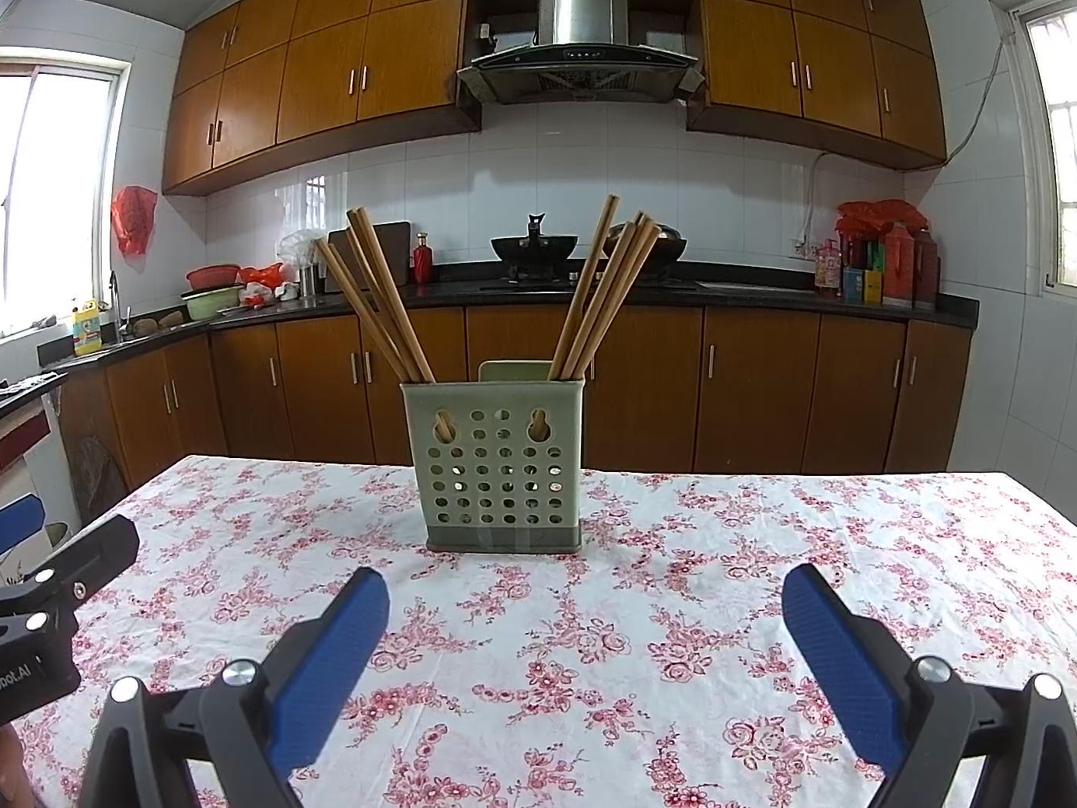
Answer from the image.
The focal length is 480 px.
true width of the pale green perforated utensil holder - 0.122 m
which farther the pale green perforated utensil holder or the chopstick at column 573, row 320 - the pale green perforated utensil holder
